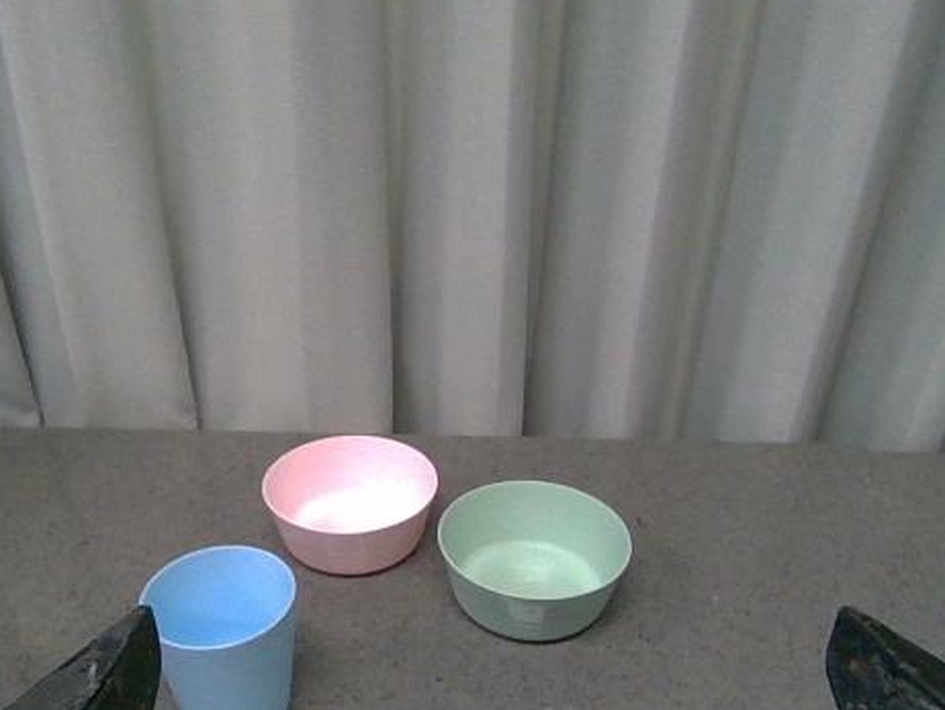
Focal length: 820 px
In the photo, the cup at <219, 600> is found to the left of the gripper.
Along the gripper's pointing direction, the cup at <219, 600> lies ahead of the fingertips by 10.6 inches.
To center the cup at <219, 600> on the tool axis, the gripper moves 4.5 inches to the left and 9.0 inches down.
